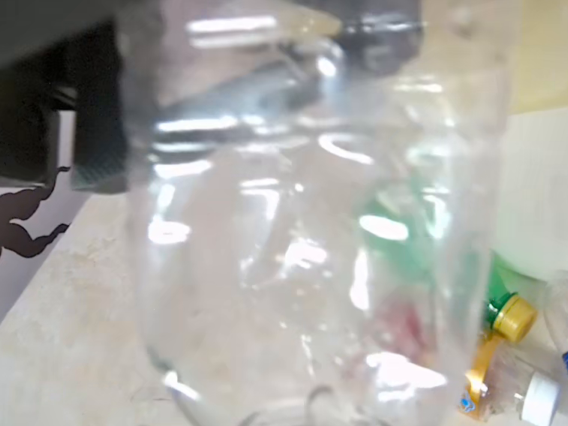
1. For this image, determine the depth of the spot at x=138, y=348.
555 mm
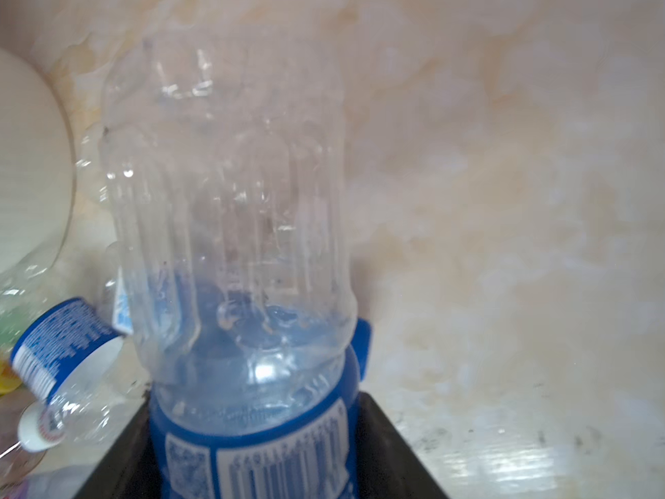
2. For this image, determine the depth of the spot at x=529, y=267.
207 mm
